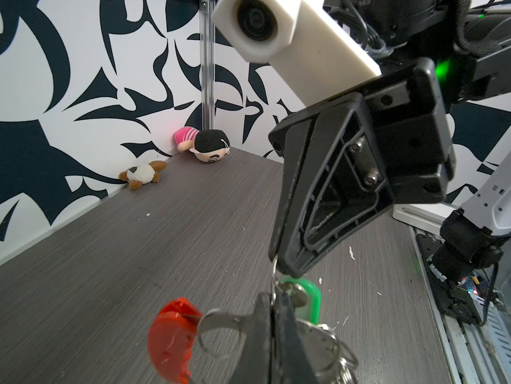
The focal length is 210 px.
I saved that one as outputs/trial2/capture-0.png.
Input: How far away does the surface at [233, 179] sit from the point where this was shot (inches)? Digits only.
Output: 25.3
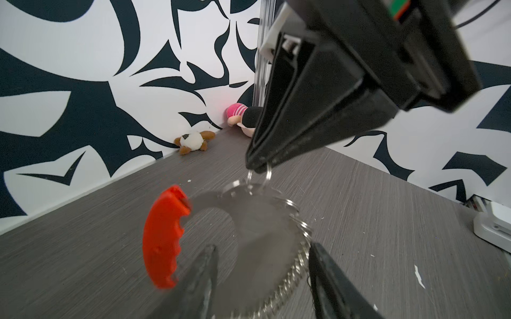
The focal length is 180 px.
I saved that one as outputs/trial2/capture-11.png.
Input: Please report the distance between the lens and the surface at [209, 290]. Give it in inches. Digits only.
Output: 3.3
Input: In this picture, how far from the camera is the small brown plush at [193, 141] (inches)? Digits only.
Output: 18.9
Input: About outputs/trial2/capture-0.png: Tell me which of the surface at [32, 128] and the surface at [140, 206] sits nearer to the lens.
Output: surface at [32, 128]
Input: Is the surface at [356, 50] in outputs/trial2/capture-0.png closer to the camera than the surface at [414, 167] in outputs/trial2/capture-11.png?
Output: yes
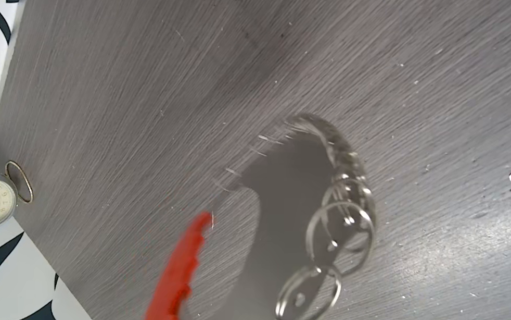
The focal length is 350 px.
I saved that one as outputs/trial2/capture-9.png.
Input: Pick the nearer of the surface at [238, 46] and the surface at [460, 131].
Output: surface at [460, 131]
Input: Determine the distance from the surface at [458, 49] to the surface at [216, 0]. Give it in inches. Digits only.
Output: 7.0
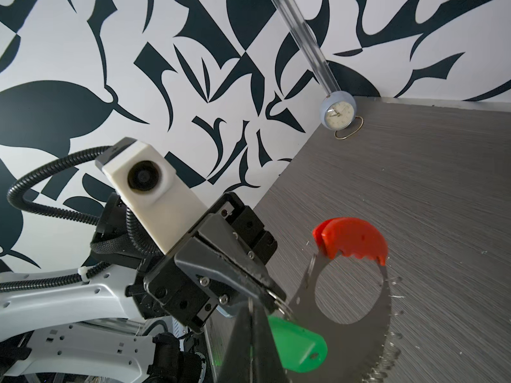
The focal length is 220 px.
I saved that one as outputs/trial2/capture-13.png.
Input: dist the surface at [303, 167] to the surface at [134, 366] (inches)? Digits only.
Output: 22.1
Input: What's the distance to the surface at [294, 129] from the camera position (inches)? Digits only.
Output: 28.6
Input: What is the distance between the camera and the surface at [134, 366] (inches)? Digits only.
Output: 14.6
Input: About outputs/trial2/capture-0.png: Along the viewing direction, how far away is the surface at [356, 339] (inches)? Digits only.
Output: 13.4
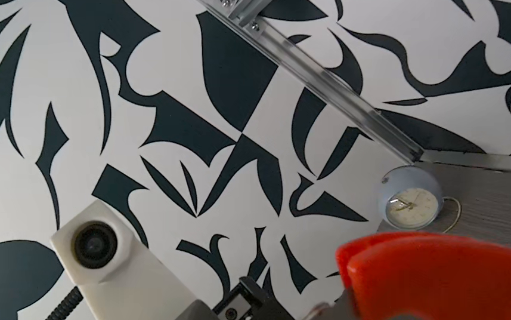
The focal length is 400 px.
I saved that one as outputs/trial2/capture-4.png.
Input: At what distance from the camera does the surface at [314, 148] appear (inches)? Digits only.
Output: 30.4
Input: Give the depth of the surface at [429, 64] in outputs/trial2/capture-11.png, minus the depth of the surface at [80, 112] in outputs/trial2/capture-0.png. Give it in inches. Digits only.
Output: -15.2
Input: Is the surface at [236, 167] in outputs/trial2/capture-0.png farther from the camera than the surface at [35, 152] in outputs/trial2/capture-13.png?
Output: yes
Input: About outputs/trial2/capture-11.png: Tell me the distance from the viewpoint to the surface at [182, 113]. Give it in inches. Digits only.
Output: 19.6
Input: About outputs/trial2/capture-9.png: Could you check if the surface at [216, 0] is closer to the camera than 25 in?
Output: yes
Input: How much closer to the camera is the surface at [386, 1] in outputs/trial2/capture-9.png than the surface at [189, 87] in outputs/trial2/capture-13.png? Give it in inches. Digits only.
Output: 12.7
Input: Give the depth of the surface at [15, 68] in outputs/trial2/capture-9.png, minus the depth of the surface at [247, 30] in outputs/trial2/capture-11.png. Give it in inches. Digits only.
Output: -5.7
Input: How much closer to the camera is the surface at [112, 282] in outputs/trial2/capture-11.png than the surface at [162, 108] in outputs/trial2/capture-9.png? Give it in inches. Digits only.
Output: 4.7
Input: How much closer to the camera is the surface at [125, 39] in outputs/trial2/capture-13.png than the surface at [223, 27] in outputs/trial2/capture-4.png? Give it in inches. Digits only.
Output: 8.8
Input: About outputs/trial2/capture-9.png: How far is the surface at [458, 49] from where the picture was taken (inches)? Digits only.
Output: 9.2
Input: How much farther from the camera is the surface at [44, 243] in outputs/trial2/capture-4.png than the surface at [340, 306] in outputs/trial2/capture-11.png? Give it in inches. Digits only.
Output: 22.2
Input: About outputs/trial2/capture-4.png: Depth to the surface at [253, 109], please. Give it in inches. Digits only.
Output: 28.7
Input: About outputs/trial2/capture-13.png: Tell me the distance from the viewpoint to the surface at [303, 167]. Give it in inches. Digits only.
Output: 24.7
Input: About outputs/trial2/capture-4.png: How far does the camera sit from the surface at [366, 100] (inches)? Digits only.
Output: 29.8
